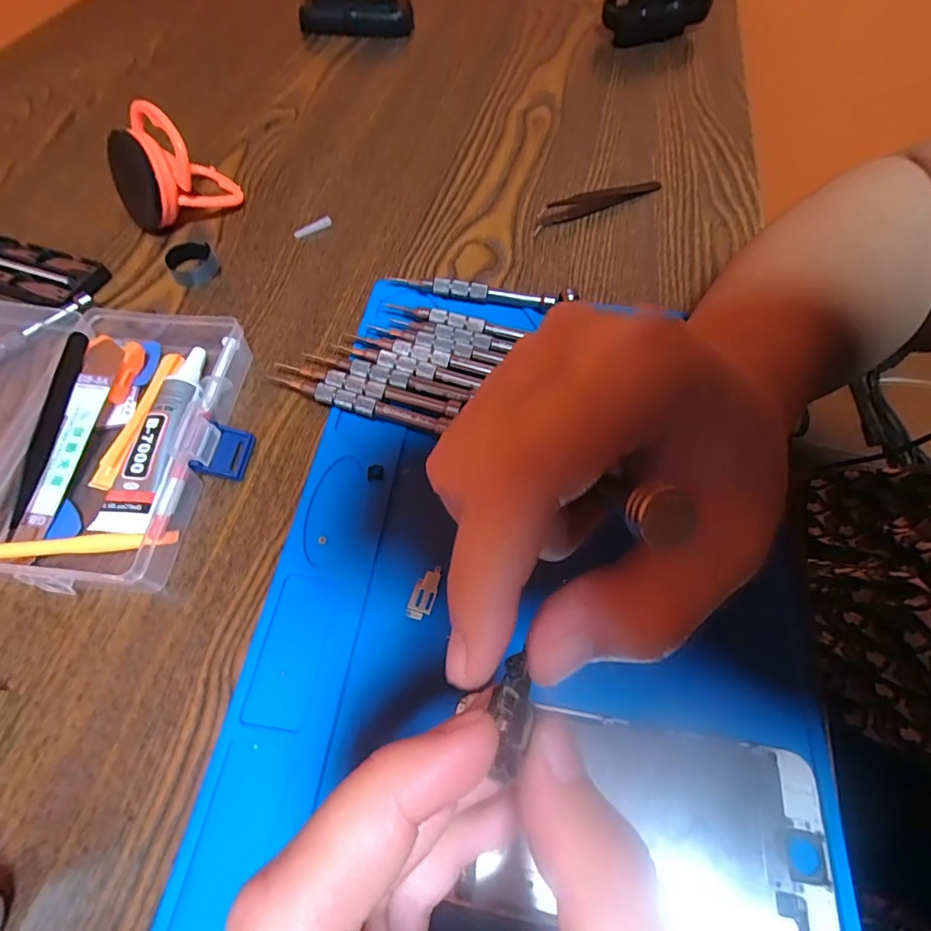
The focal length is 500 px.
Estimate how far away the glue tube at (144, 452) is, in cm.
24.6
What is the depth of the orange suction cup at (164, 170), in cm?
32.8
